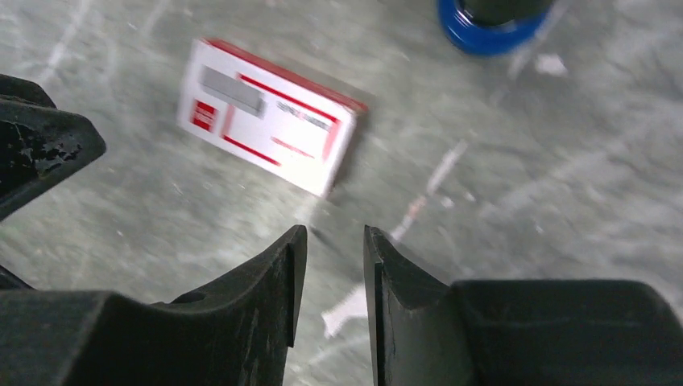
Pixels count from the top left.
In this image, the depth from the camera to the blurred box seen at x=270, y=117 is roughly 13.2 centimetres.
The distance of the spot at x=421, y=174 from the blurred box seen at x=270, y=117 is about 6.3 centimetres.
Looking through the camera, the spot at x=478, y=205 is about 13.8 centimetres away.
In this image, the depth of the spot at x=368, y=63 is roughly 13.3 centimetres.
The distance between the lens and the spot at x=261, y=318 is 7.4 centimetres.
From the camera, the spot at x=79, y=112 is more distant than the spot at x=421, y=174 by 3.4 centimetres.
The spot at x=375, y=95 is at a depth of 13.6 centimetres.
